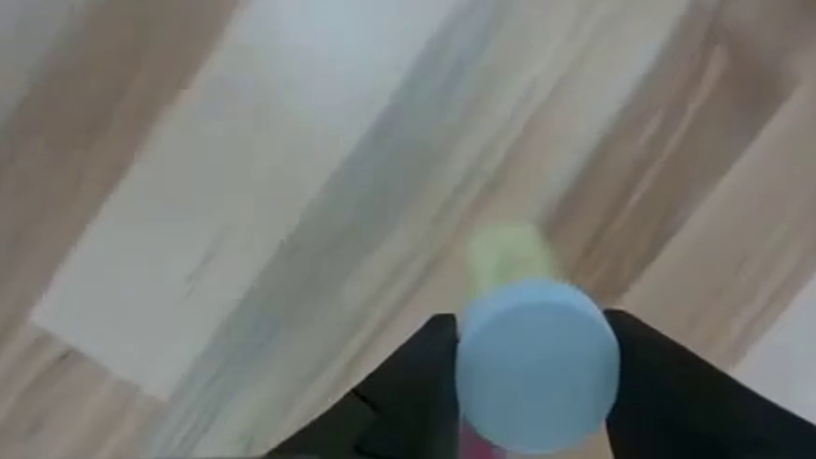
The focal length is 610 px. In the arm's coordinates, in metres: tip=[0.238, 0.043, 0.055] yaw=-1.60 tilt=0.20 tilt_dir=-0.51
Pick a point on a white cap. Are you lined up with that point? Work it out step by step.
White cap: at (540, 351)
Where the gripper would land: (524, 342)
Offset right in the image ≈ -0.001 m
Offset up in the image ≈ 0.005 m
Image right, in the arm's axes = (cos(yaw), sin(yaw)) = (cos(-1.60), sin(-1.60)) = (-0.029, -1.000)
Image up, in the arm's axes = (-sin(yaw), cos(yaw)) = (1.000, -0.029)
Move = offset right * image right + offset up * image up = -0.001 * (-0.029, -1.000) + 0.005 * (1.000, -0.029) = (0.005, 0.001) m
Goal = tip + move = (0.238, 0.043) + (0.005, 0.001) = (0.243, 0.044) m
Length of the move = sqrt(0.005^2 + 0.001^2) = 0.005 m
Lined up (within 0.02 m)? 0.005 < 0.02, so yes
